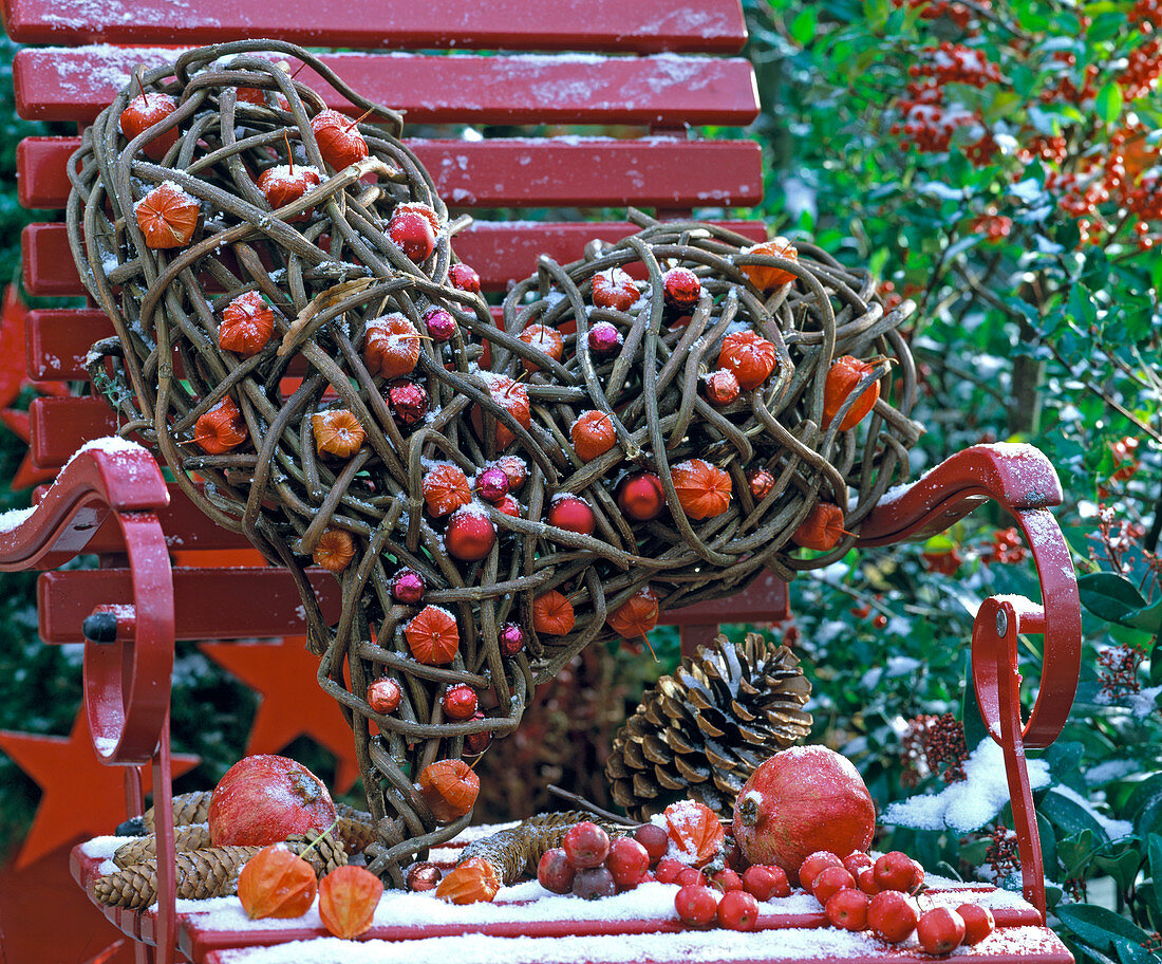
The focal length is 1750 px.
Operator: Of the two, the red pomegranate @ (803, 809) and the red painted wood @ (443, 86), which one is farther back?
Robot: The red painted wood.
Operator: Tell me if the orange physalis lantern @ (277, 884) is beyond 0.4m from the camera. Answer yes or no.
Robot: Yes.
Operator: What's the distance from my viewpoint to the pine cone @ (710, 726)? Measure in meters.
Robot: 1.136m.
Operator: Which is further off, the twig heart wreath or the surface at (209, 718)?
Robot: The surface at (209, 718).
Operator: What distance is the surface at (1083, 276) from the camera at? Measure in meters.
Robot: 1.394m.
Operator: Tell me the distance between the orange physalis lantern @ (277, 884) and the red painted wood @ (443, 86). Measure in meters.
Robot: 0.668m.
